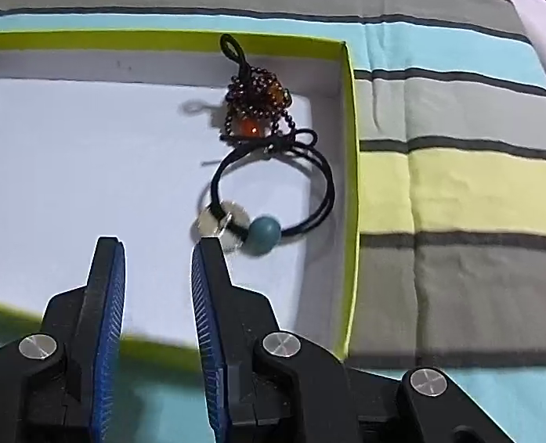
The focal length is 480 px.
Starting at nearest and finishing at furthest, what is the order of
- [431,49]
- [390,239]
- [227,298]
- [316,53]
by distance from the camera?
[227,298]
[390,239]
[316,53]
[431,49]

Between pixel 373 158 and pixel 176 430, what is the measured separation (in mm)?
144

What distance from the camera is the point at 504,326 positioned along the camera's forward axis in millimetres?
173

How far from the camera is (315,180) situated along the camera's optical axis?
0.697 feet

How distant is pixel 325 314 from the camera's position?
0.576 ft

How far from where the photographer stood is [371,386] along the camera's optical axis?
8.5cm

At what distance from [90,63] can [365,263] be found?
177mm

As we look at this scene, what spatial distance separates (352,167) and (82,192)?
4.67 inches

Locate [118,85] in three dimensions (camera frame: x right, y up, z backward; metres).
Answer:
(-0.083, 0.074, -0.246)

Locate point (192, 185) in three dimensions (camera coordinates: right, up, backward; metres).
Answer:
(-0.036, 0.016, -0.210)

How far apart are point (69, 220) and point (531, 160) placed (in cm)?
22.2

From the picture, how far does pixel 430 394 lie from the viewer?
0.252ft

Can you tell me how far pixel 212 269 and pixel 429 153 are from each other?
14.7 cm

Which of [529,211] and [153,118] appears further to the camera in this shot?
[153,118]

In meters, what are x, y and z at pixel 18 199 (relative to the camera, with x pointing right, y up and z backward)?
(-0.117, 0.008, -0.201)

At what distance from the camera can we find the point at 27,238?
0.190m

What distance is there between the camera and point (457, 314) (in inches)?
6.96

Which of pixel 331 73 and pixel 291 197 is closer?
pixel 291 197

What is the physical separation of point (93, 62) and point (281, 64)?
10.3 cm

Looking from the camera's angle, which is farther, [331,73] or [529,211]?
[331,73]

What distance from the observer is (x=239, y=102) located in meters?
0.220

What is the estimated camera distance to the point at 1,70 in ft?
0.804

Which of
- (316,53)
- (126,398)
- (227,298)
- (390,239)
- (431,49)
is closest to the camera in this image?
(227,298)
